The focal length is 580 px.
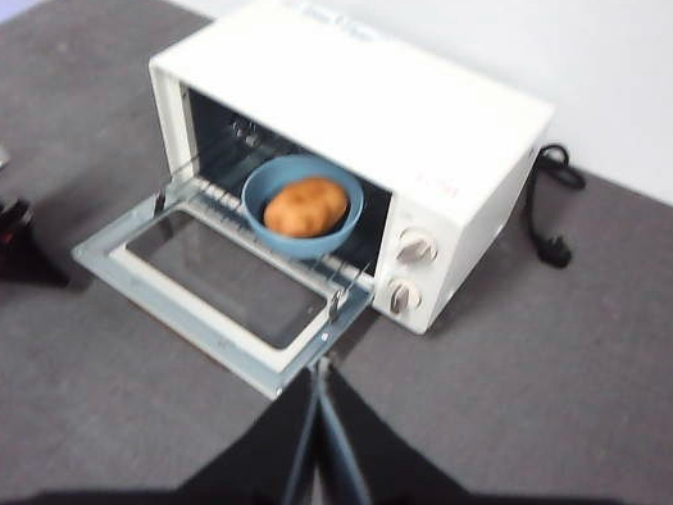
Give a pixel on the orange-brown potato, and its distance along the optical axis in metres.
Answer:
(305,206), 0.553 metres

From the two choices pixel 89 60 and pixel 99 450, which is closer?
pixel 99 450

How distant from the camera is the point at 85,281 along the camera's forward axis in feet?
2.115

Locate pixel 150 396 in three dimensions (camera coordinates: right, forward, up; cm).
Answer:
(-18.4, 56.5, -14.3)

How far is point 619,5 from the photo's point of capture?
0.698 metres

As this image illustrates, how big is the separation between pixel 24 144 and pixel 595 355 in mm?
759

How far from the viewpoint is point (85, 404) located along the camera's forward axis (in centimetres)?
55.3

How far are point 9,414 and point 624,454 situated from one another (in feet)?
1.962

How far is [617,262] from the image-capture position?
0.744 meters

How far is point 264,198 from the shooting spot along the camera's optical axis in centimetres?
59.2

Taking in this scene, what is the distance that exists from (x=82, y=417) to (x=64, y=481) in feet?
0.197

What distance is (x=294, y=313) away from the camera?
64.6 centimetres

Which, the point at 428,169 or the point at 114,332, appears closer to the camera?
the point at 428,169

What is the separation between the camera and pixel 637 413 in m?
0.609

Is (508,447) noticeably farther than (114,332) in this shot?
No

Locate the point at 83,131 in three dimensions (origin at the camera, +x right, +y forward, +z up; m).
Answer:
(-0.349, 0.800, 0.168)

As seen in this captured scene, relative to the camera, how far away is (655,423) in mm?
603

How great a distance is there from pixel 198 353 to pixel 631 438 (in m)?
0.452

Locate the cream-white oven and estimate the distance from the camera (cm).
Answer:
[351,155], 51.2 cm
